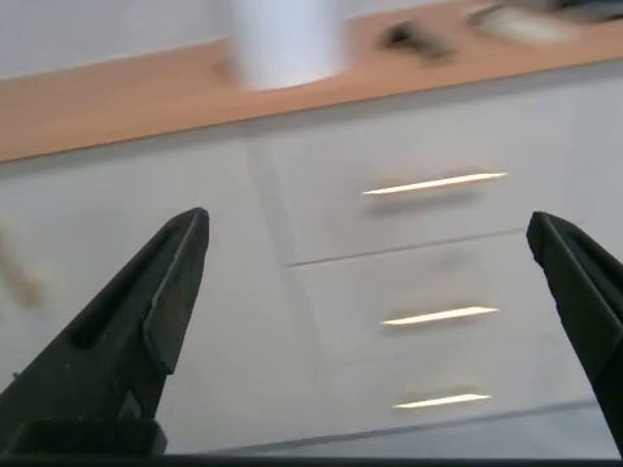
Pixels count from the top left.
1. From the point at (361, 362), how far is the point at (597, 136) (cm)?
roughly 45.6 cm
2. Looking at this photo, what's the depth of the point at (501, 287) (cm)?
roughly 59.9 cm
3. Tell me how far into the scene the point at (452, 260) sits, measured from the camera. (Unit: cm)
roughly 57.3 cm
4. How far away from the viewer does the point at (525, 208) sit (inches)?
roughly 21.1 in
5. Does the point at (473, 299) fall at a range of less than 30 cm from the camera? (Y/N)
N
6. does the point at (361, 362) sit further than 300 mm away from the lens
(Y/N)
Y
